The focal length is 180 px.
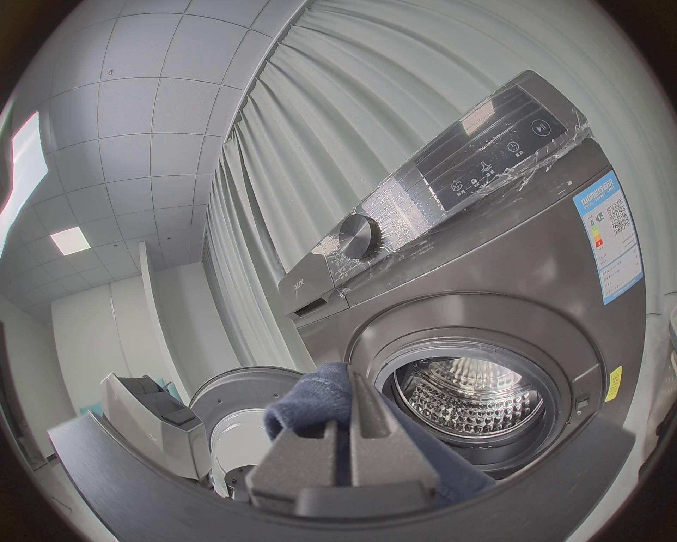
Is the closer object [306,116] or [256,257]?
[306,116]

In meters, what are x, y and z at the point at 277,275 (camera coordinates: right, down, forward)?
(-0.458, 0.035, 1.314)

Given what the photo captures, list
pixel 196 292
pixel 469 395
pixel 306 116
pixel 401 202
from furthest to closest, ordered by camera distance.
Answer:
1. pixel 196 292
2. pixel 306 116
3. pixel 469 395
4. pixel 401 202

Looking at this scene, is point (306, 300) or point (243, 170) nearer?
point (306, 300)

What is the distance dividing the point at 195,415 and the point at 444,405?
2.066 ft

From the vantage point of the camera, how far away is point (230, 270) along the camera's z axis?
1843 millimetres

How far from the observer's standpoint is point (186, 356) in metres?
2.490

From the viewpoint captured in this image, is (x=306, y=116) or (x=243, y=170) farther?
(x=243, y=170)

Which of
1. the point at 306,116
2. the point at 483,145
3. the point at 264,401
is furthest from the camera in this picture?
the point at 306,116

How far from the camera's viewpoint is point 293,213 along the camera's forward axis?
45.48 inches

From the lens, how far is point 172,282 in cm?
283.6

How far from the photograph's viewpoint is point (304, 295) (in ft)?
1.180

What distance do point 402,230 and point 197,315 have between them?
391.4 cm

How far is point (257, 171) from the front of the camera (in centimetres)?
134.2

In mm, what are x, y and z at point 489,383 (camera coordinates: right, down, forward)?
(445, 332, 393)

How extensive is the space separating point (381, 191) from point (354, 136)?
2.739 ft

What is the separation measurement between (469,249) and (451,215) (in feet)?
0.130

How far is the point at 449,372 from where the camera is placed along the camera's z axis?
488mm

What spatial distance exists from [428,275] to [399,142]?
73.4 cm

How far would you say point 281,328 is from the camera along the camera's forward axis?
1.305m

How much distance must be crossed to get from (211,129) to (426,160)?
249.3 cm

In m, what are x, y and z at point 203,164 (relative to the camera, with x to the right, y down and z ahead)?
(-1.732, -1.359, 1.790)

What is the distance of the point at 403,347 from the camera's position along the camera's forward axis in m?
0.254
